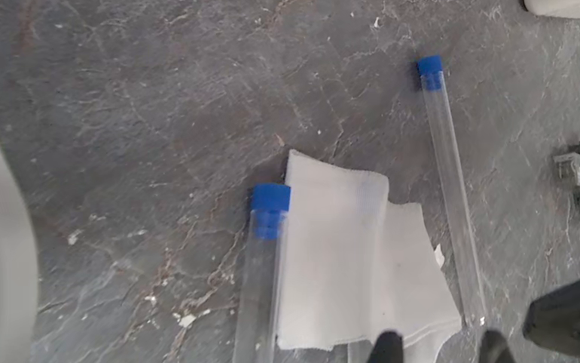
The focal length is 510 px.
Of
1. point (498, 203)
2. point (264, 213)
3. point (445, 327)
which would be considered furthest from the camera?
point (498, 203)

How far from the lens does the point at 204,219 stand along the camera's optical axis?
0.22 metres

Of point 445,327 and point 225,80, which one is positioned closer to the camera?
point 225,80

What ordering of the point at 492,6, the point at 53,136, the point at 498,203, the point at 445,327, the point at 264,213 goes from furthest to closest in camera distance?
1. the point at 492,6
2. the point at 498,203
3. the point at 445,327
4. the point at 264,213
5. the point at 53,136

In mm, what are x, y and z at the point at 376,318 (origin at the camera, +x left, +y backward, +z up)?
(-44, -263, -62)

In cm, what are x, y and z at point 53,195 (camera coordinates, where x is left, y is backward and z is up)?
(7.1, -19.1, -0.1)

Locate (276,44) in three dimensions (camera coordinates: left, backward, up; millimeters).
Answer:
(6, -248, 62)

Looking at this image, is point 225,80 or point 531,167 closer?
point 225,80

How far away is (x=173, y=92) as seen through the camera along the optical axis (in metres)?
0.22

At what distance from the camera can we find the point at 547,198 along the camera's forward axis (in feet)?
1.29

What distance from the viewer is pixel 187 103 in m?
0.22

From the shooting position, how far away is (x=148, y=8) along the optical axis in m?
0.21

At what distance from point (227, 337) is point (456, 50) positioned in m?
0.23

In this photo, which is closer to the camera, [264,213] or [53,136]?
[53,136]

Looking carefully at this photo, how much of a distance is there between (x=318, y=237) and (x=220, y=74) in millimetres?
79

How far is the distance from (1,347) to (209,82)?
0.13 metres

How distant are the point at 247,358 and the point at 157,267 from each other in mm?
47

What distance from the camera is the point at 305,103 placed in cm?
25.6

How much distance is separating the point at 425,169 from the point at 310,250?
0.339ft

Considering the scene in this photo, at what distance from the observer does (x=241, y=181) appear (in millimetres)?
232

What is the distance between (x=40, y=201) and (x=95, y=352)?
48 millimetres

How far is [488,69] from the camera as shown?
1.201 feet

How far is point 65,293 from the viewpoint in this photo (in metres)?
0.19
